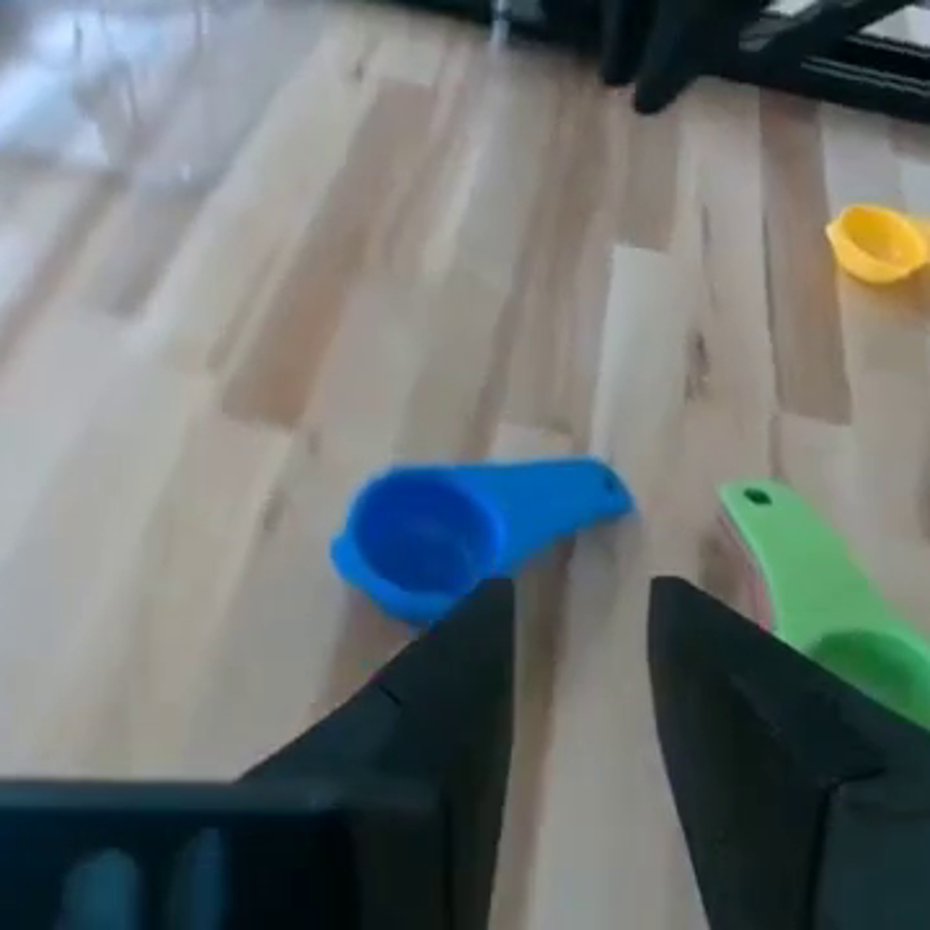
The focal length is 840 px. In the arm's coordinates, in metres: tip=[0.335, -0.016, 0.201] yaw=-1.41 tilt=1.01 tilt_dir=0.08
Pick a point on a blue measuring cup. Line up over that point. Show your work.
Blue measuring cup: at (450, 525)
Going straight down, the gripper lands at: (471, 917)
Offset right in the picture: about -0.015 m
Offset up in the picture: about 0.139 m
Picture right, in the arm's axes = (cos(yaw), sin(yaw)) = (cos(-1.41), sin(-1.41)) = (0.160, -0.987)
Picture up, in the arm's axes = (-sin(yaw), cos(yaw)) = (0.987, 0.160)
Move = offset right * picture right + offset up * picture up = -0.015 * (0.160, -0.987) + 0.139 * (0.987, 0.160) = (0.135, 0.037) m
Target = tip + move = (0.335, -0.016) + (0.135, 0.037) = (0.470, 0.021) m
Length of the move = sqrt(0.135^2 + 0.037^2) = 0.140 m
Lined up to begin with (within 0.02 m)? 0.140 >= 0.02, so no
